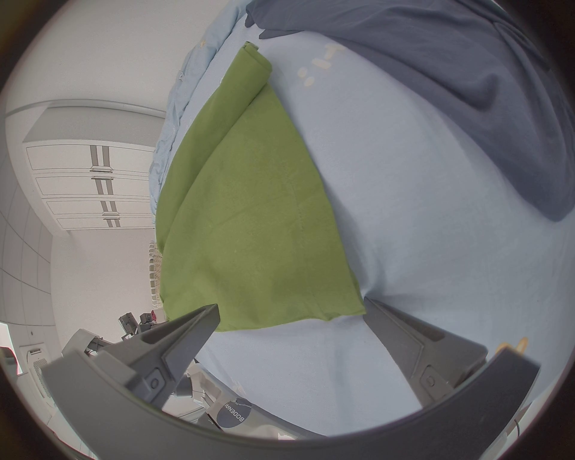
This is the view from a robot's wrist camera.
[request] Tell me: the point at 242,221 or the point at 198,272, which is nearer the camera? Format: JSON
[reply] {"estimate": "point at 242,221"}
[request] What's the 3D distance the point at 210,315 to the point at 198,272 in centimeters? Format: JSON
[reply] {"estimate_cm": 13.3}
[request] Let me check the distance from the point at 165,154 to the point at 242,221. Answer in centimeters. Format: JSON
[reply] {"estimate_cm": 83.9}
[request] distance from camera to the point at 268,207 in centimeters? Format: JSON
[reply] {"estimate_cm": 11.5}
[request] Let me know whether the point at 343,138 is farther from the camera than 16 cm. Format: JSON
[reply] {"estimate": false}
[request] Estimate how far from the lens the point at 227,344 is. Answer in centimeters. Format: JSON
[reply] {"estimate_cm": 19.6}
